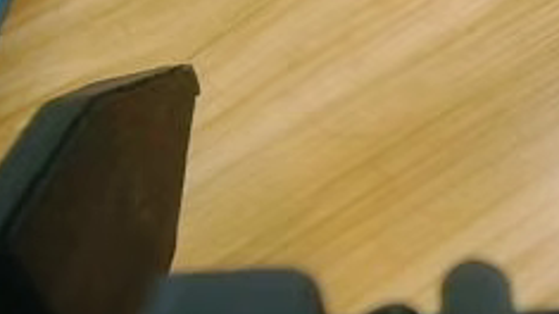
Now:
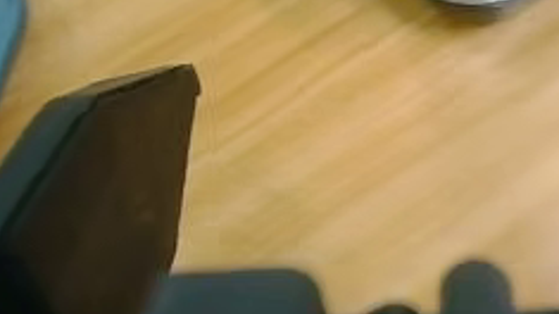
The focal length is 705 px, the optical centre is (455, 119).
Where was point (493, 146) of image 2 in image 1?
out of view
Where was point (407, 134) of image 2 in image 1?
out of view
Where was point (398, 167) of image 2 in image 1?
out of view
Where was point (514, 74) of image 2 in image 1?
out of view
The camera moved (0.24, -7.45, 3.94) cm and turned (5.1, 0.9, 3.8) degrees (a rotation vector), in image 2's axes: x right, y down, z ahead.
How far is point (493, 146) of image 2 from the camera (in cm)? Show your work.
In image 1: out of view, so can't triangulate
Depth ~ 28.6 cm
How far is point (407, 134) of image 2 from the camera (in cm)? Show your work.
In image 1: out of view, so can't triangulate
Depth ~ 28.4 cm
